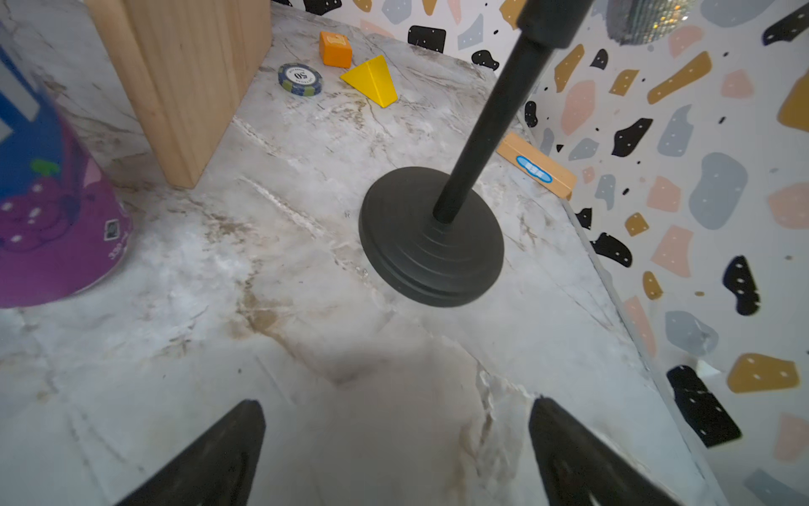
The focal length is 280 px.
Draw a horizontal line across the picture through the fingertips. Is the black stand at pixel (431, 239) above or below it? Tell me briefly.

The black stand at pixel (431, 239) appears above the fingertips in the picture.

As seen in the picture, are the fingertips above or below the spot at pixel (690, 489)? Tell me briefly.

The fingertips appear above the spot at pixel (690, 489) in the picture.

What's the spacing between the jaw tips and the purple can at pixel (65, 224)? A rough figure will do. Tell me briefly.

I estimate 144 mm.

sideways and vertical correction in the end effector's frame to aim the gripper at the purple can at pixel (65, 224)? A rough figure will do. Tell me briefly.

You'd move 130 mm left and 48 mm up.

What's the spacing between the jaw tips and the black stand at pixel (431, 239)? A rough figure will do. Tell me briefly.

I estimate 114 mm.

